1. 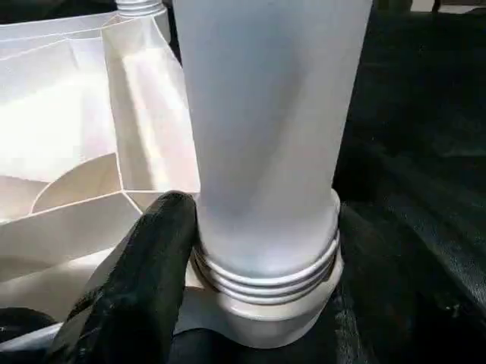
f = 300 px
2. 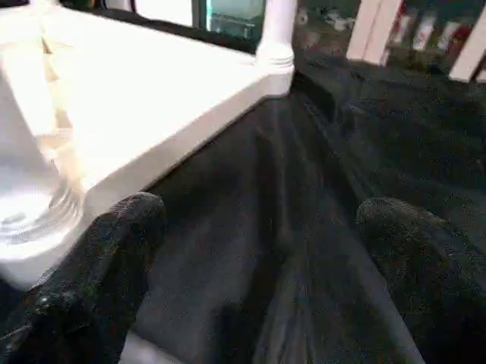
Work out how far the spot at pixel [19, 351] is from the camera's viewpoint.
Around 1.9 inches.

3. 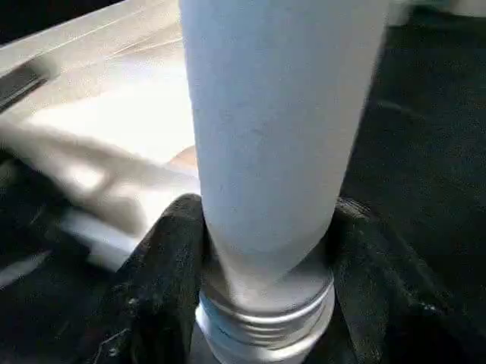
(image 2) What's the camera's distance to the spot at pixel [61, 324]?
The depth is 2.1 inches.

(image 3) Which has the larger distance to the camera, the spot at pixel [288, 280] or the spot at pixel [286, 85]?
The spot at pixel [288, 280], by depth.

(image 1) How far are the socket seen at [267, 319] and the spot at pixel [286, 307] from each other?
I'd say 0.2 inches.

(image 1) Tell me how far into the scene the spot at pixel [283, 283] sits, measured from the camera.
The camera is 2.9 inches from the spot at pixel [283, 283].

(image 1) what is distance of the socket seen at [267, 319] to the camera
Approximately 3.0 inches.

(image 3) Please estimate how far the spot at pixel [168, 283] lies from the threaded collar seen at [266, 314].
Around 1.5 inches.

